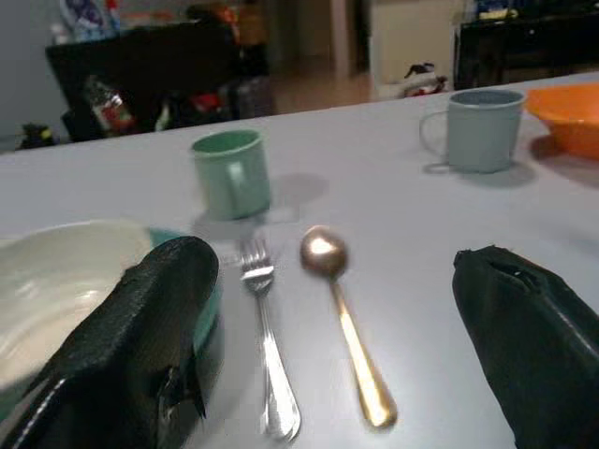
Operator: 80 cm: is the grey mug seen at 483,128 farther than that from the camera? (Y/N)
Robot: N
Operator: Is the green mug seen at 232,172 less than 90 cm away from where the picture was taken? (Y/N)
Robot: Y
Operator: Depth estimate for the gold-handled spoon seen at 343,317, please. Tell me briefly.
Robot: 27.4 cm or so.
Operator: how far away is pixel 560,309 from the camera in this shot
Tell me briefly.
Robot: It's roughly 6.6 cm from the lens.
